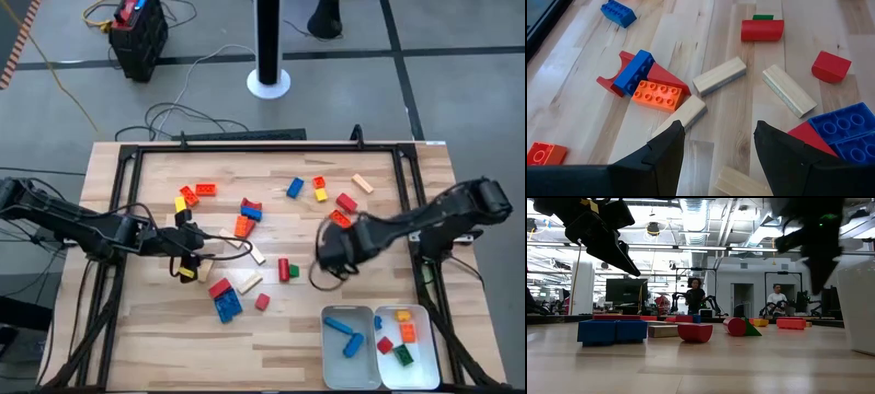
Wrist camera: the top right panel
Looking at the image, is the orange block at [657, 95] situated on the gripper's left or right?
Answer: Left
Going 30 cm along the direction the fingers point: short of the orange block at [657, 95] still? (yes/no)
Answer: No
